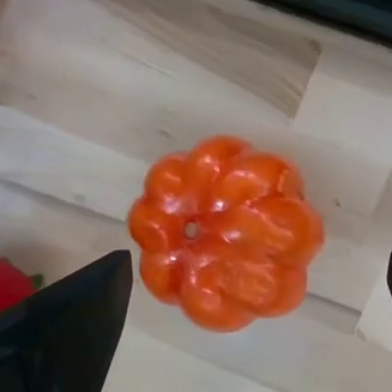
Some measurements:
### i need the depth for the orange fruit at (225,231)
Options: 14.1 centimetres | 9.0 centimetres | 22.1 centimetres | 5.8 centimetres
14.1 centimetres

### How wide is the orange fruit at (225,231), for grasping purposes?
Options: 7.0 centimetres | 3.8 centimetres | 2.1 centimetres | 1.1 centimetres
7.0 centimetres

